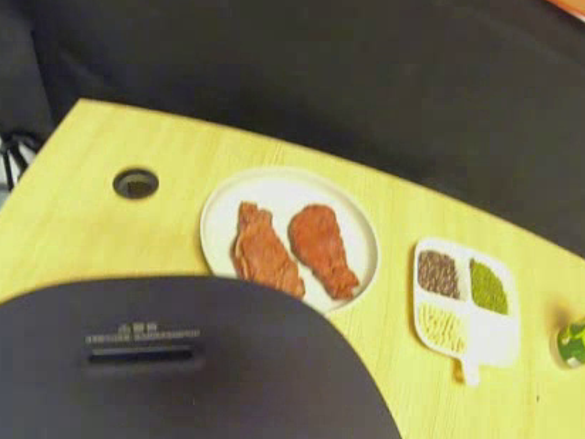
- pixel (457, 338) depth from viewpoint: 49 cm
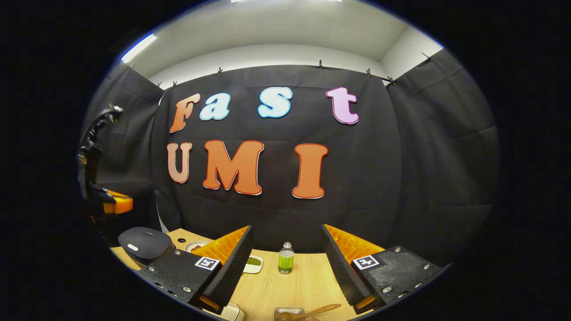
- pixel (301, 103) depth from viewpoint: 75 cm
